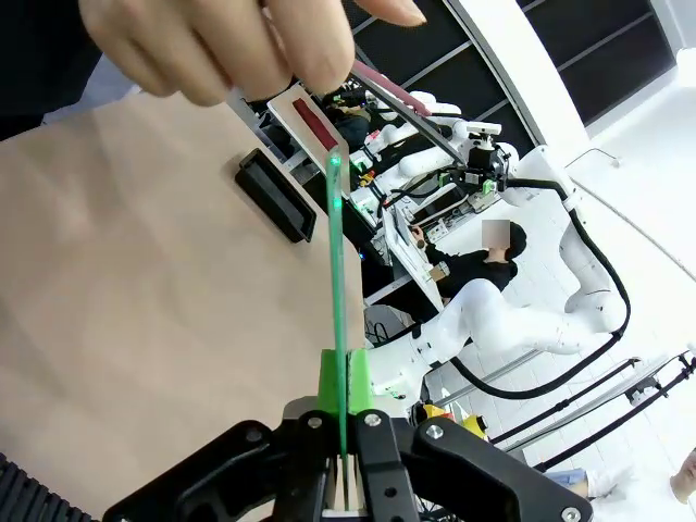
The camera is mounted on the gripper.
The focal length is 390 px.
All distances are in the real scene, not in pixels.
- pixel column 559, row 97 ↔ pixel column 493, row 471 distance: 16.6 feet.
- pixel column 662, row 133 ↔ pixel column 611, row 95 distance: 3.4 feet.
- pixel column 135, row 408 ↔ pixel column 463, row 64 distance: 15.8 feet.
- pixel column 463, row 64 distance from viewpoint: 13.4 feet.
- pixel column 493, row 471 camera range: 0.3 feet.
- pixel column 662, row 133 observed depth: 10.7 feet.
- depth reading for pixel column 135, row 408: 0.9 feet.
